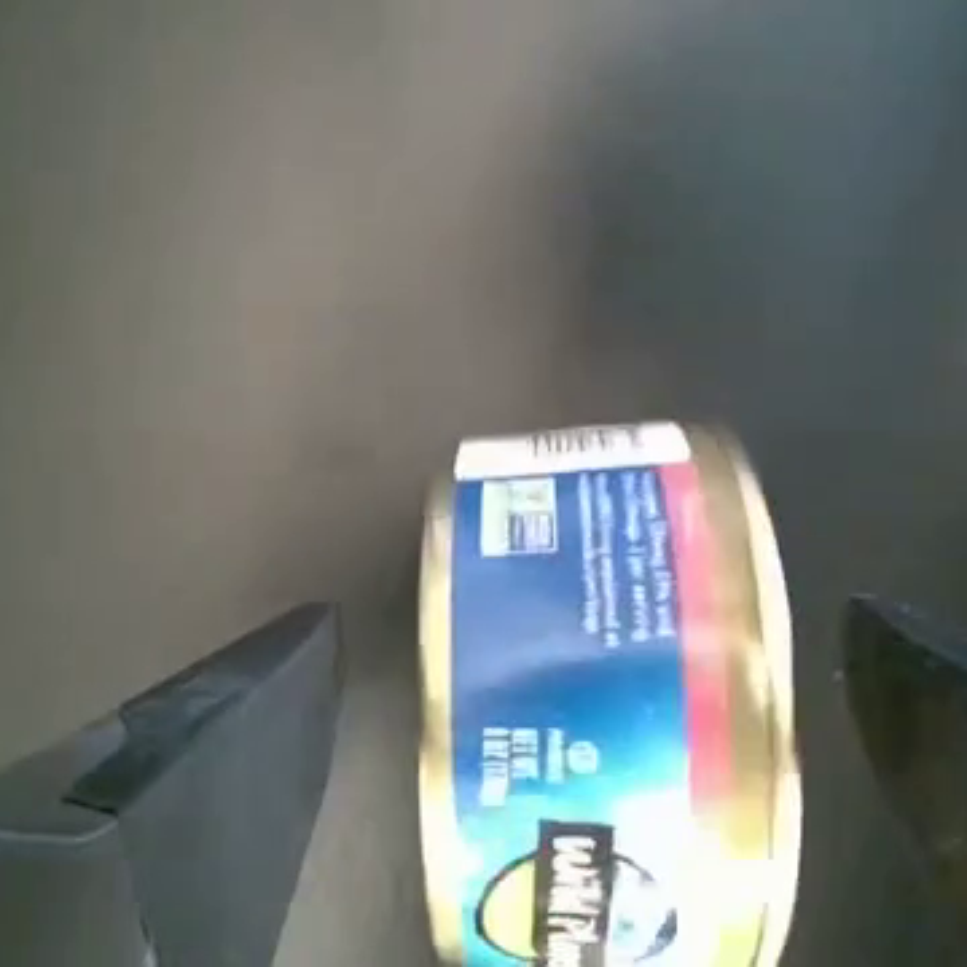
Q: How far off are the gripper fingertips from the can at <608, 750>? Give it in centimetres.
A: 1.7 centimetres
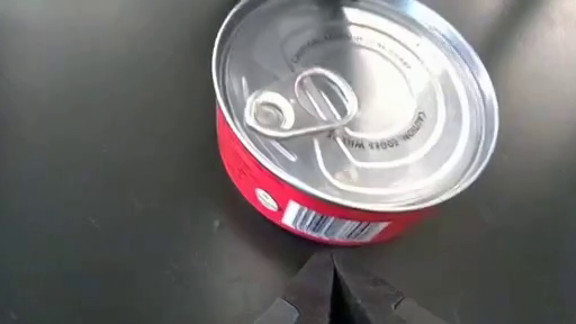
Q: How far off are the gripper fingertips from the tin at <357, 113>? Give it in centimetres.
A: 4.6 centimetres
